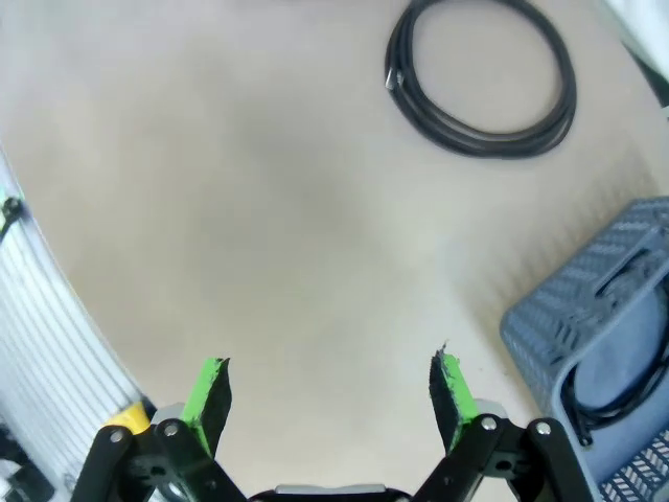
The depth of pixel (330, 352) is 0.310 m.
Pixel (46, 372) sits 0.499 m from the camera.
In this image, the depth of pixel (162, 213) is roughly 0.305 m.
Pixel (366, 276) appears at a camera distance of 0.300 m.
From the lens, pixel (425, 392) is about 0.309 m away.
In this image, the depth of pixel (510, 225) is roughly 0.286 m.
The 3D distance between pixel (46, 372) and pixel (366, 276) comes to 0.589 m.
